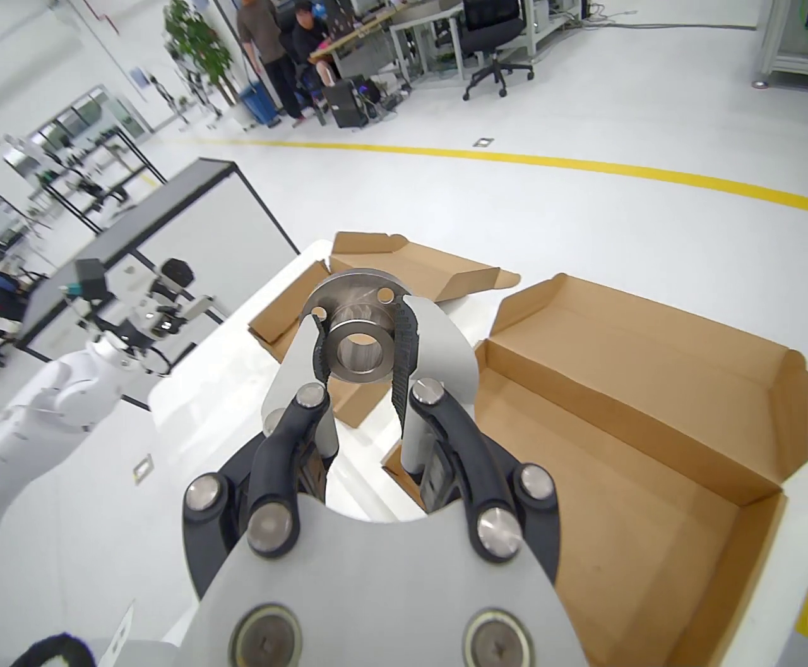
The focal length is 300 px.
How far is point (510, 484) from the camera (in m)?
0.071
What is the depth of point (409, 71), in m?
3.679
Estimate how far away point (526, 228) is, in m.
1.593
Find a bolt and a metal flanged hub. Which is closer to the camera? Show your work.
Bolt: at (497, 528), depth ≈ 5.6 cm
Metal flanged hub: at (355, 304), depth ≈ 13.5 cm
Depths: 5.6 < 13.5
Answer: bolt
